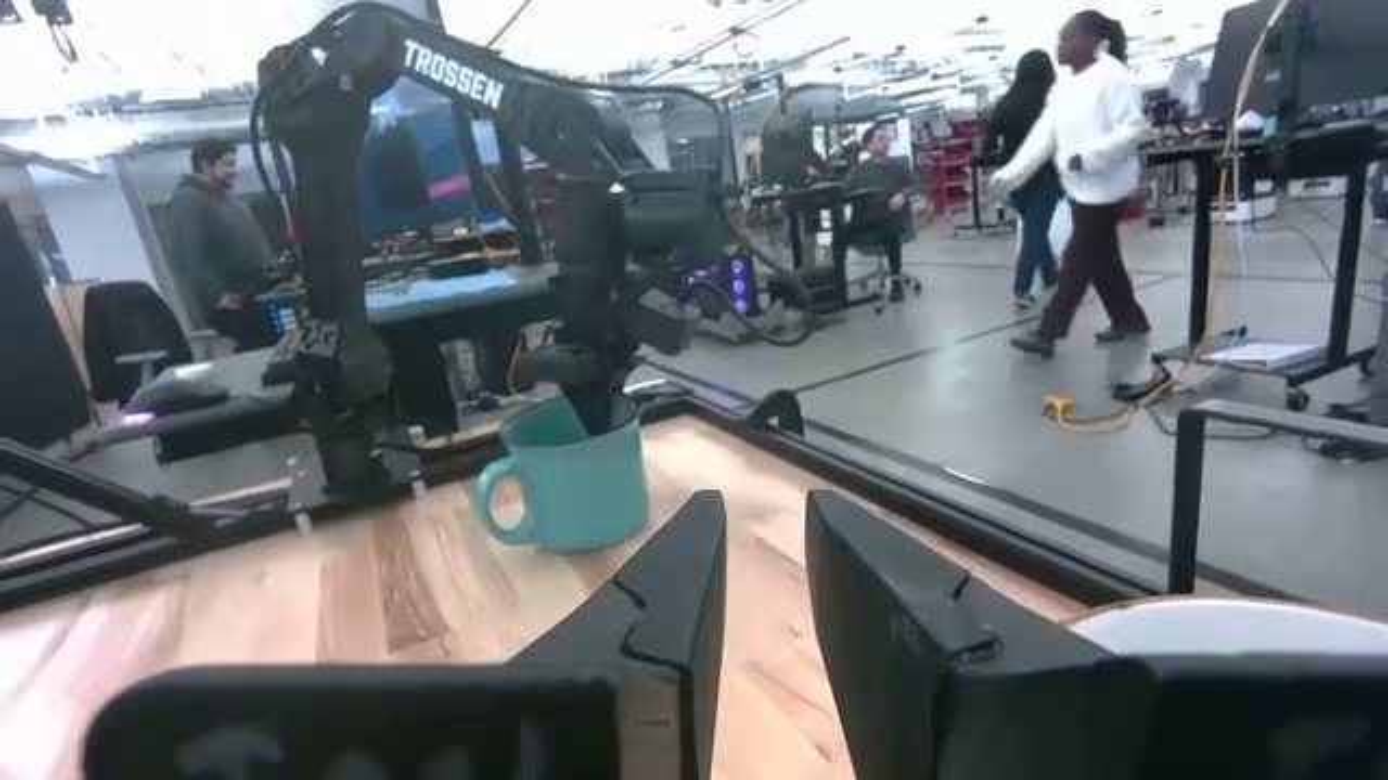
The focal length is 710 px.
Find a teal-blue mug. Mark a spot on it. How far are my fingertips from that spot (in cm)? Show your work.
Where the fingertips would meet: at (764, 514), depth ≈ 10.9 cm
Teal-blue mug: at (575, 469), depth ≈ 52.4 cm
Forward = object depth − fingertip depth = 52.4 − 10.9 = 41.5 cm
Right of the fingertips ≈ -10.0 cm
Down from the fingertips ≈ 3.7 cm
Straight-line distance = √(forward² + right² + down²) = √(41.5² + (-10.0)² + 3.7²) = 42.8 cm
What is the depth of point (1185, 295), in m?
4.174
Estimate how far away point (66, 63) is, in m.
4.185
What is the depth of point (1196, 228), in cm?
297.9
